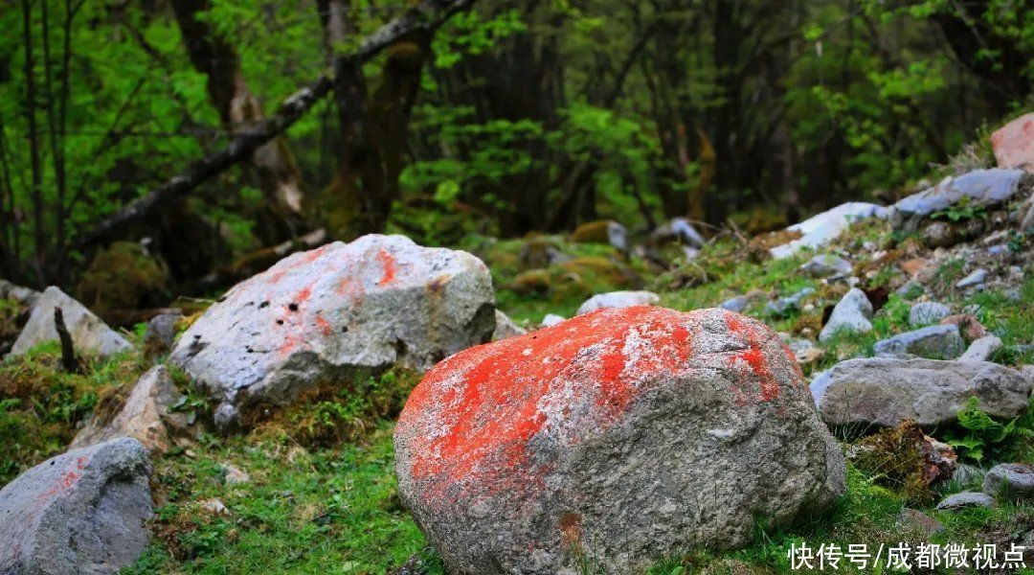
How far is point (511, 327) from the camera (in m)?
7.60
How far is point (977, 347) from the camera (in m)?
5.63
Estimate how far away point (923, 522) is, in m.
3.96
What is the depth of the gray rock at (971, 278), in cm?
733.6
